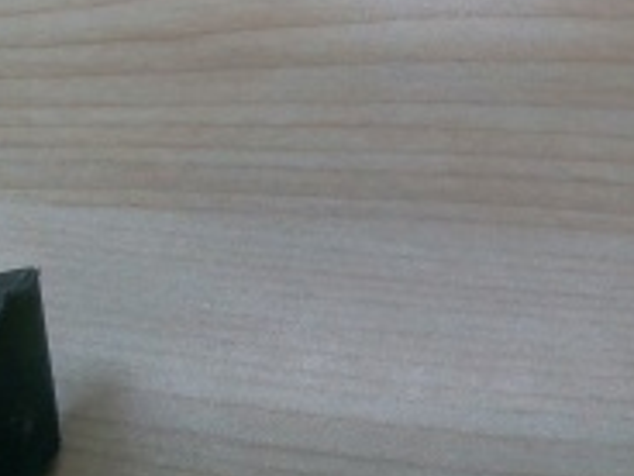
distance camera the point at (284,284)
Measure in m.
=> The point at (284,284) sits about 0.133m away.
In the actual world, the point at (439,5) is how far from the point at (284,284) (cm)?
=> Roughly 6.9cm in a straight line.
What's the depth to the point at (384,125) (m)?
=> I'd say 0.145m.
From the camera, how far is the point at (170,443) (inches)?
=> Maybe 4.9in.
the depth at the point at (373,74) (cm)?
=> About 15.0cm from the camera.
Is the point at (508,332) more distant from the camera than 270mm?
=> Nope
